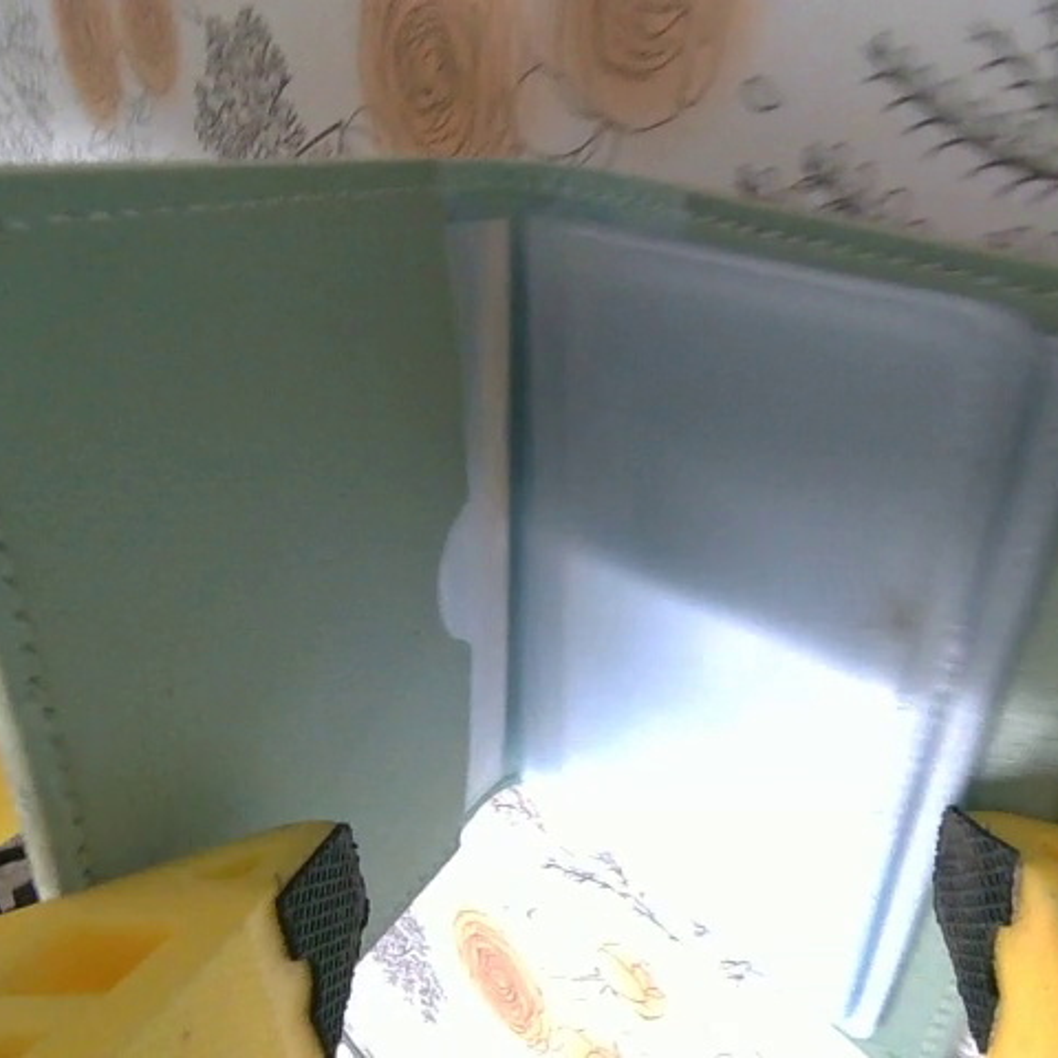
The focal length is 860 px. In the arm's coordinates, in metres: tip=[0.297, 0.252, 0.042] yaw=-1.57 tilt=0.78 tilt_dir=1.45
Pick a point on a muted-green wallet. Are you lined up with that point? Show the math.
Muted-green wallet: at (375, 494)
Spot straight below the gripper: (802, 742)
Gap right in the image ≈ -0.040 m
Gap up in the image ≈ 0.034 m
Image right, in the arm's axes = (cos(yaw), sin(yaw)) = (cos(-1.57), sin(-1.57)) = (0.001, -1.000)
Image up, in the arm's axes = (-sin(yaw), cos(yaw)) = (1.000, 0.001)
Move = gap right * image right + gap up * image up = -0.040 * (0.001, -1.000) + 0.034 * (1.000, 0.001) = (0.034, 0.040) m
Target = tip + move = (0.297, 0.252) + (0.034, 0.040) = (0.331, 0.292) m
Length of the move = sqrt(0.034^2 + 0.040^2) = 0.052 m
Lined up (within 0.02 m)? 0.052 >= 0.02, so no
